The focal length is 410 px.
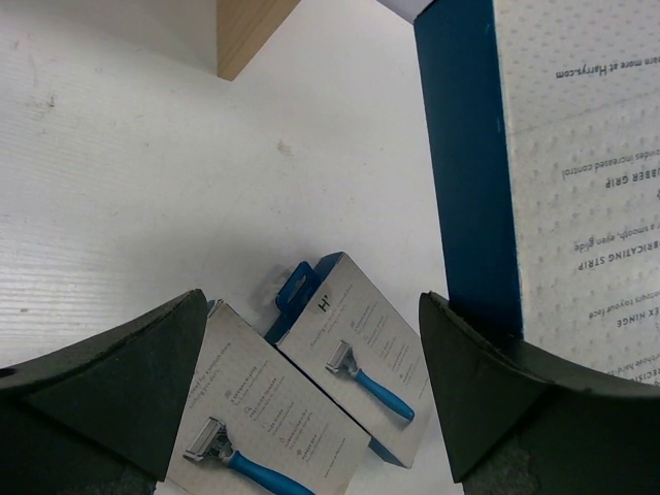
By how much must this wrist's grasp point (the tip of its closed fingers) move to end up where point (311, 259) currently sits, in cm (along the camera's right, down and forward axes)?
(-1.1, -1.0, 25.0)

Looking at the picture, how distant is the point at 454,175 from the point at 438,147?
0.011m

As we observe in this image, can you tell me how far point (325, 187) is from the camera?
16.78 inches

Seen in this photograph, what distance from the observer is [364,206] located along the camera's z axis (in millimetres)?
456

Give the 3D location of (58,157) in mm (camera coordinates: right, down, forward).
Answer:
(-191, -67, 283)

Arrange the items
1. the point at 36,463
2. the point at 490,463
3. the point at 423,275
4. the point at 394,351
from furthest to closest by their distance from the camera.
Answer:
the point at 423,275
the point at 394,351
the point at 490,463
the point at 36,463

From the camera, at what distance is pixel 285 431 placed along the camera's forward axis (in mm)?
314

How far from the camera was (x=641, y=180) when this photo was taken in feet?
0.372

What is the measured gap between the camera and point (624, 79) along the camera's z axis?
4.35 inches

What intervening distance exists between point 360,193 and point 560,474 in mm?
404

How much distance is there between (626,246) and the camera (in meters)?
0.113

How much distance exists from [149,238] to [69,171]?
0.232ft

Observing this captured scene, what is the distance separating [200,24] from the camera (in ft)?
1.215

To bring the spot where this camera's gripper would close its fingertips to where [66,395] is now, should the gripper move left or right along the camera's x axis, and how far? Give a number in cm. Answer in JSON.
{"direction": "left", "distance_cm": 4.1}

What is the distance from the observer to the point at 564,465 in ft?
0.205

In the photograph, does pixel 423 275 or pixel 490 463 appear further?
pixel 423 275

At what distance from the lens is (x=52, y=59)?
0.292 m

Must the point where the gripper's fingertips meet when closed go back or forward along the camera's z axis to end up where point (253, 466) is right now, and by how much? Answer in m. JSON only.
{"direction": "forward", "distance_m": 0.139}

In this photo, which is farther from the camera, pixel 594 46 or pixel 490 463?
pixel 594 46

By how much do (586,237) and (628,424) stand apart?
0.074m

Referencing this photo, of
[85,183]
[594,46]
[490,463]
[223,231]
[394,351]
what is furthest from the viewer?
[394,351]

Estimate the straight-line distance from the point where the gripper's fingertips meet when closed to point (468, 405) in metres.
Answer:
0.067

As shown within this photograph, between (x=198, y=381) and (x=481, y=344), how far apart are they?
0.773ft

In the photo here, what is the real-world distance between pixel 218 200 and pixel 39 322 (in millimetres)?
158

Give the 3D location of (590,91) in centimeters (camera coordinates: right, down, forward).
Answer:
(7.1, -4.3, 10.8)

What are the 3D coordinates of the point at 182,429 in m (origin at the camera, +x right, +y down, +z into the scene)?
(-0.098, 0.119, 0.269)

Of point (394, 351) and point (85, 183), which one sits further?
point (394, 351)
